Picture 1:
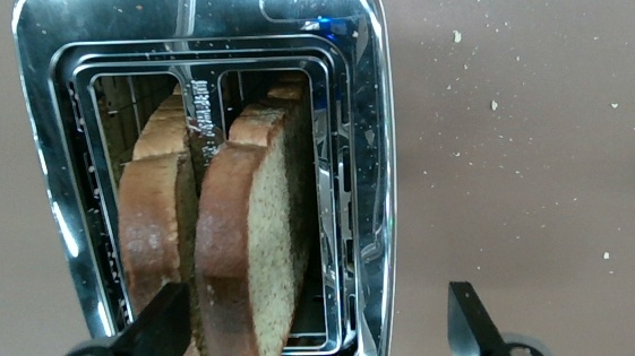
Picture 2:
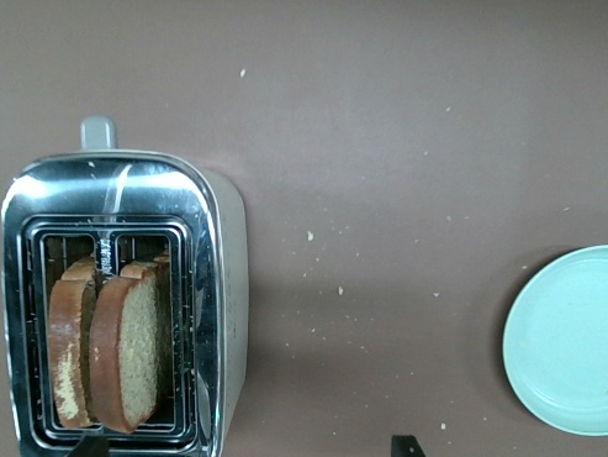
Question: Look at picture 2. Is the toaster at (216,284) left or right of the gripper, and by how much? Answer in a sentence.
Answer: The sideways correction needed to align the end effector with the toaster at (216,284) is 1.3 in to the left.

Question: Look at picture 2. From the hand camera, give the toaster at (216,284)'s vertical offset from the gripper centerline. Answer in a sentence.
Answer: Measured in the wrist cam image, the toaster at (216,284)'s vertical distance from the end effector's aim line is 1.3 in up.

